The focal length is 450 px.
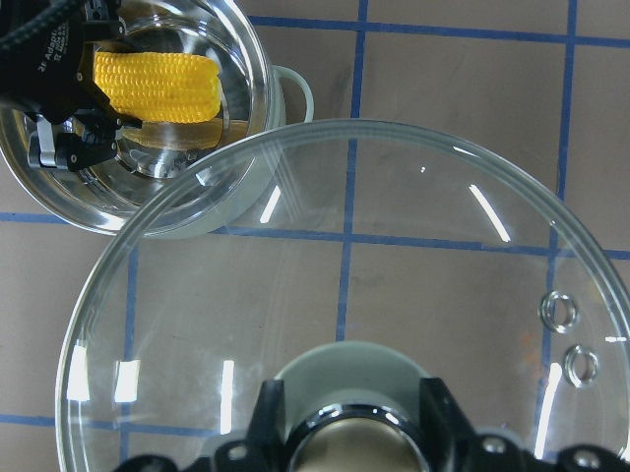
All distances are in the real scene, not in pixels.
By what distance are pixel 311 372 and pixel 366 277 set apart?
357 mm

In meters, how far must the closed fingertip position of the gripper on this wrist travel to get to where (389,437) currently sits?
0.033

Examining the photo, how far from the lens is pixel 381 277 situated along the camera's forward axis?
50.6cm

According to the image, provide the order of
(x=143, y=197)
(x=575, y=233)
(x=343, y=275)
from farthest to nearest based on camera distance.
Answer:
(x=343, y=275)
(x=143, y=197)
(x=575, y=233)

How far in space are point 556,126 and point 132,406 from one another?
0.550 m

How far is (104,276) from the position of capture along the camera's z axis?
0.673 feet

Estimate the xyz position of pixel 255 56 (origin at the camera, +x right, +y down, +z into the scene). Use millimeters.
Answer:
(-55, -148, 380)

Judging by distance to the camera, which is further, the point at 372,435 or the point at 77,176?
the point at 77,176

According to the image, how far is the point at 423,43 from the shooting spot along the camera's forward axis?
0.508m

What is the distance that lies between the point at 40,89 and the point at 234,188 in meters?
0.142

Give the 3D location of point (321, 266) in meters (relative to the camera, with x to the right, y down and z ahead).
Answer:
(0.000, 0.038, 0.504)

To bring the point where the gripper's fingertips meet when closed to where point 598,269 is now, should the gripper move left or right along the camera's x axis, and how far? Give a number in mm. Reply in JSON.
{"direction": "right", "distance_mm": 103}

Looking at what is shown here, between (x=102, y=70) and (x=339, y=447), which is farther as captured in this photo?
(x=102, y=70)

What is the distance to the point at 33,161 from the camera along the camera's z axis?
0.342 m

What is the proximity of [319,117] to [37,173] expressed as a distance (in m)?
0.283

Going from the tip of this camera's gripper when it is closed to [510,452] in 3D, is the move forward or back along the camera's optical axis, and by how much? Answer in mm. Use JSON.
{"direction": "back", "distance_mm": 53}

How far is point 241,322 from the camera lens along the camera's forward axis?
1.637 feet

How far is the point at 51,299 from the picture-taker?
522 millimetres

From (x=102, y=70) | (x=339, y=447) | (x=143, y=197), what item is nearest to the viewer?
(x=339, y=447)

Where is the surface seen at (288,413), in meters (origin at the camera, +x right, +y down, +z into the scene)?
(-0.010, 0.057, 0.143)

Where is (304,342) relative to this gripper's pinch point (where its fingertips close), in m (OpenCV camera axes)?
(-0.029, 0.061, 0.340)

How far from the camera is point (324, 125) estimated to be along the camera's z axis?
20.9cm

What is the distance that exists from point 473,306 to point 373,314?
11.2 cm

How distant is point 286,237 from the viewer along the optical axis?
1.629 feet

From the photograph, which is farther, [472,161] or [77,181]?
[77,181]

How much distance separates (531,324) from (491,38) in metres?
0.314

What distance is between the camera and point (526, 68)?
508 millimetres
